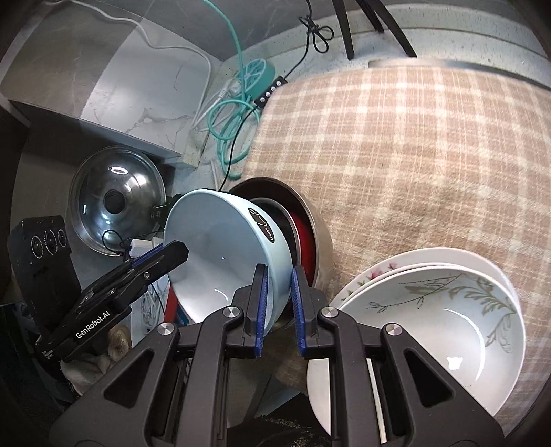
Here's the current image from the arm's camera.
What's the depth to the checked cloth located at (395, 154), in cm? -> approximately 17.8 cm
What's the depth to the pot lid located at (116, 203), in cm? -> approximately 43.3 cm
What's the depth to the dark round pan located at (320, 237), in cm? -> approximately 14.5 cm
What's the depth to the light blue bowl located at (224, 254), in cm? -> approximately 16.3 cm
